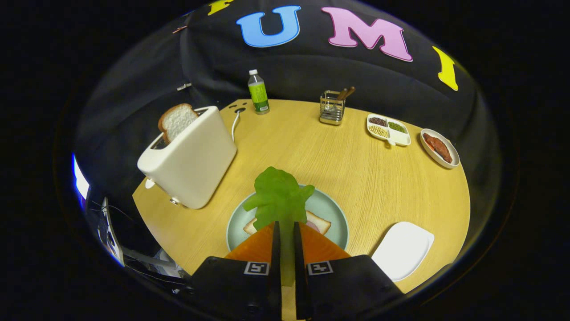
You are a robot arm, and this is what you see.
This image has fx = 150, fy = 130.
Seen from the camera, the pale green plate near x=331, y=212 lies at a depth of 0.234 metres.
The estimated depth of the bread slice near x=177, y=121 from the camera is 0.209 metres.
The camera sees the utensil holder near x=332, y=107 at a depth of 0.405 metres.
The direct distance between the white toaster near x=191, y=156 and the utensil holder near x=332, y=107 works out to 0.407 metres.
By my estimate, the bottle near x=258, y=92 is 0.473 metres from the camera.
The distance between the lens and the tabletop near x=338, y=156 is 0.356 metres.
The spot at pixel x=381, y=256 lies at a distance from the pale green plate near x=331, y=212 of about 0.141 metres.
